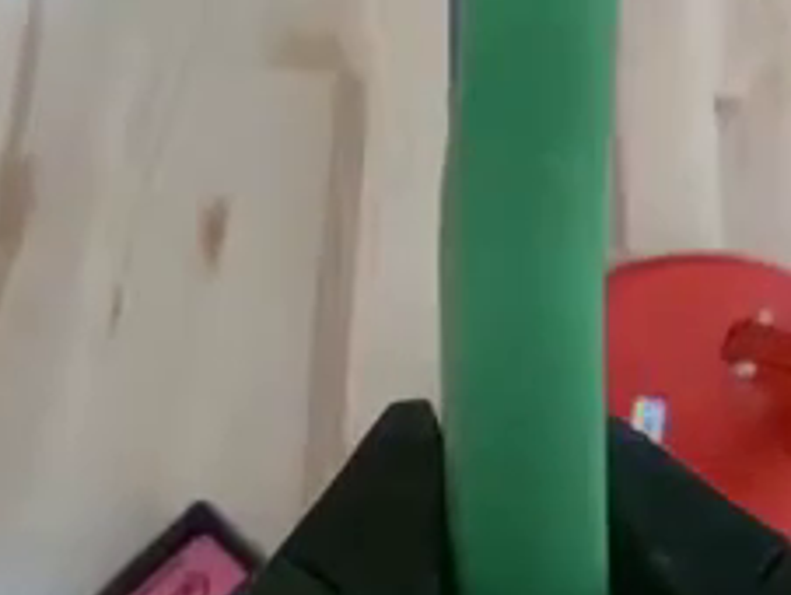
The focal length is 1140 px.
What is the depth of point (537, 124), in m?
0.08
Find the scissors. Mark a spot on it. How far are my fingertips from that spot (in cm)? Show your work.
Where the fingertips would meet: at (526, 450), depth ≈ 10.9 cm
Scissors: at (533, 474), depth ≈ 7.7 cm
Forward = object depth − fingertip depth = 7.7 − 10.9 = -3.2 cm
Right of the fingertips ≈ -0.3 cm
Down from the fingertips ≈ -0.4 cm
Straight-line distance = √(forward² + right² + down²) = √((-3.2)² + (-0.3)² + (-0.4)²) = 3.2 cm
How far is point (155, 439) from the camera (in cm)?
35.4
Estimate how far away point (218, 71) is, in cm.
40.7
